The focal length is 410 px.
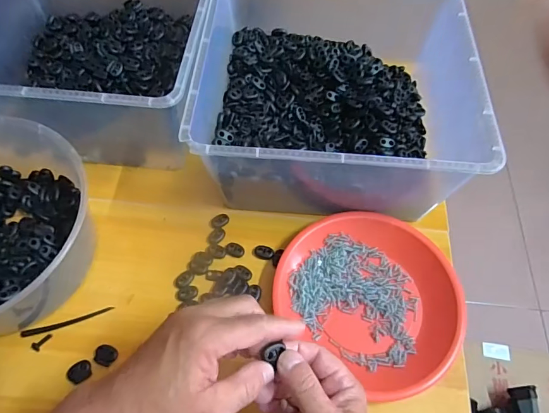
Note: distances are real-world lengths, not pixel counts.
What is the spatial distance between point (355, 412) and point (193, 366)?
135 millimetres

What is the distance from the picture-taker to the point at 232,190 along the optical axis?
1.627 ft

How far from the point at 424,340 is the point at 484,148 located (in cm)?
20.1

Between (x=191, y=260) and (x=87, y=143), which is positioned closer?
(x=191, y=260)

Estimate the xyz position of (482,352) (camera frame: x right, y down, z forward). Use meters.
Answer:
(0.358, 0.251, 0.686)

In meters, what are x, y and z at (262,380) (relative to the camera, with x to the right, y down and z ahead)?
(-0.009, 0.130, 0.301)

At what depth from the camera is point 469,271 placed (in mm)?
1089

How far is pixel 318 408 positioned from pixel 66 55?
578mm

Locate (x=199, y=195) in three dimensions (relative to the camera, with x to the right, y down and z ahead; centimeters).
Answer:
(-9.2, -1.3, 50.5)

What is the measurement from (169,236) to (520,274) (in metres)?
0.92

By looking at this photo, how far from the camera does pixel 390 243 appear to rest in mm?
466

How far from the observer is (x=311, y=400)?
0.30 metres

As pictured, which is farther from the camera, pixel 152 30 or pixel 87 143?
pixel 152 30

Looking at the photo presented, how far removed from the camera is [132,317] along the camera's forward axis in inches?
16.84

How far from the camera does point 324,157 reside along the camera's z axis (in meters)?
0.37

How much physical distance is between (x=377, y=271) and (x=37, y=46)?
571mm

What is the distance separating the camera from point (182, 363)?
0.881 ft

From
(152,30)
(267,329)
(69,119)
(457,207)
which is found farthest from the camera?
(457,207)

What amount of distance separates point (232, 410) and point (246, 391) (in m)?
0.01

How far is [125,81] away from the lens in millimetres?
539

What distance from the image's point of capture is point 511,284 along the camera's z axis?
1.01 metres

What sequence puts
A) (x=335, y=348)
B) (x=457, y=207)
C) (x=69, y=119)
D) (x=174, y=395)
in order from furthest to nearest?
(x=457, y=207), (x=69, y=119), (x=335, y=348), (x=174, y=395)

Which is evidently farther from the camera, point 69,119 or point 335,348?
point 69,119
